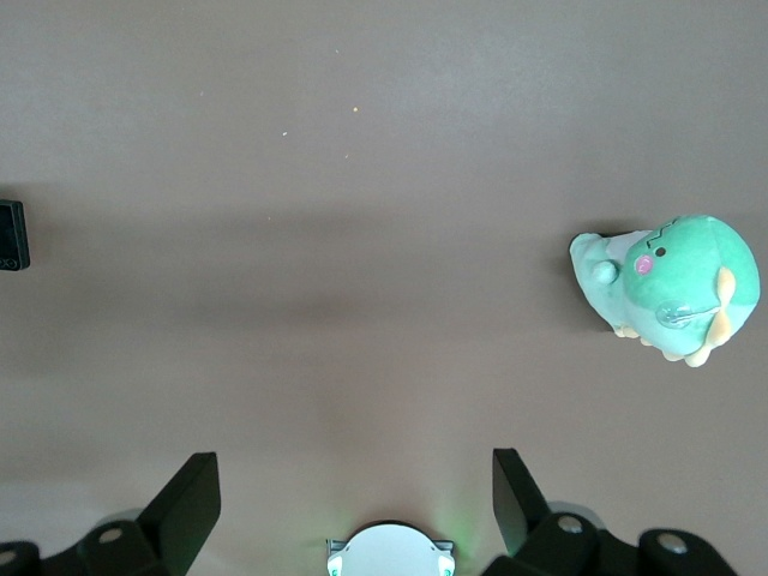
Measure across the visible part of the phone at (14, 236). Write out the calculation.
Physical size: about 8.3 cm
Edges: (14, 270), (15, 201)
Apparent size = sqrt((15 - 14)^2 + (270 - 201)^2) = 69 px
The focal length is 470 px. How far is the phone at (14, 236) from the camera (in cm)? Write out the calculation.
Depth = focal length * physical size / apparent size = 470 * 8.3 / 69 = 56.5 cm
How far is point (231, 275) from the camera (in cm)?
56.5
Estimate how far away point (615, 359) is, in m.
0.588
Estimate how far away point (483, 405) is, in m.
0.611
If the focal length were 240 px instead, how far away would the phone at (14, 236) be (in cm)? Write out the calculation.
Depth = focal length * physical size / apparent size = 240 * 8.3 / 69 = 28.9 cm
